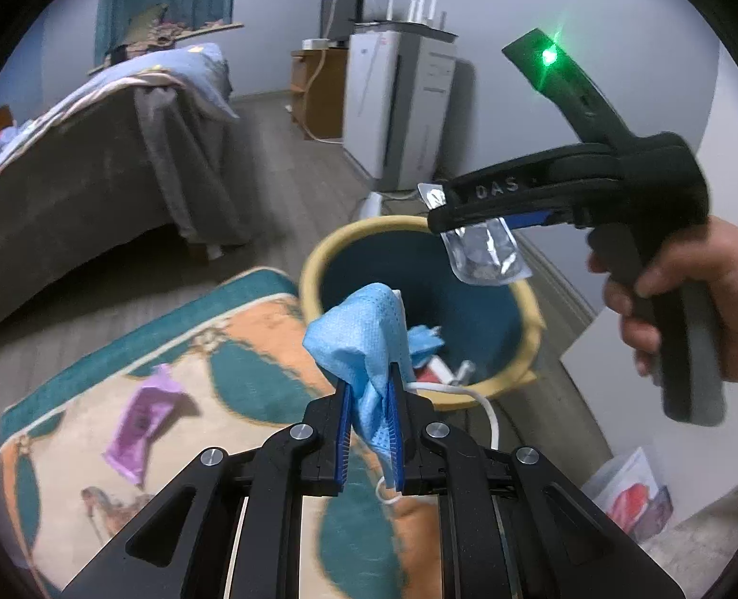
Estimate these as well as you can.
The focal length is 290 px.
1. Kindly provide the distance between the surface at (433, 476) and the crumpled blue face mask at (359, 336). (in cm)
5.8 cm
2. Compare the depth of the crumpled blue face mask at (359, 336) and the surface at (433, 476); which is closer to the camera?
the surface at (433, 476)
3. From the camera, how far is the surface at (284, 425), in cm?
21.5 cm
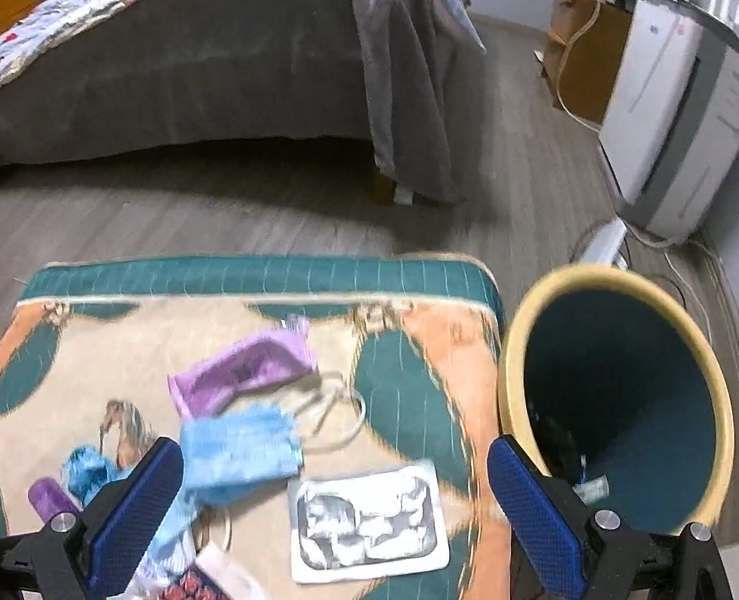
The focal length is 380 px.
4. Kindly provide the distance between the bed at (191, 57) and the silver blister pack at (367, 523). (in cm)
79.2 cm
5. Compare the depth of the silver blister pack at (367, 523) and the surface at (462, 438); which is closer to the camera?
the silver blister pack at (367, 523)
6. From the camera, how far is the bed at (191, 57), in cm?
56.8 cm
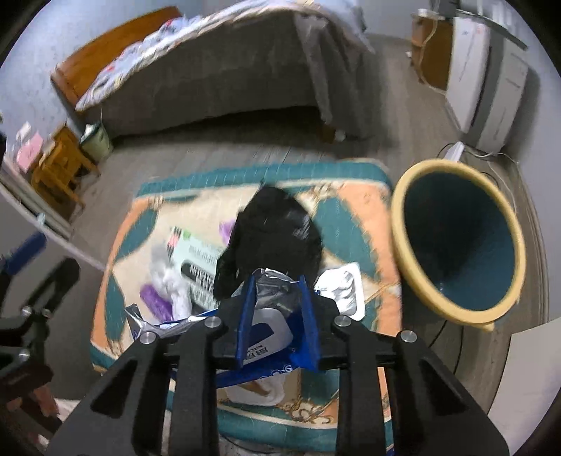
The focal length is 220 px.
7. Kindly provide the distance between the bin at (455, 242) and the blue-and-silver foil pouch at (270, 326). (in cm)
44.7 cm
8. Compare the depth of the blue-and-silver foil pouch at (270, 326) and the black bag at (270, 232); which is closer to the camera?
the blue-and-silver foil pouch
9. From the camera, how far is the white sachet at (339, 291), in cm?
23.2 cm
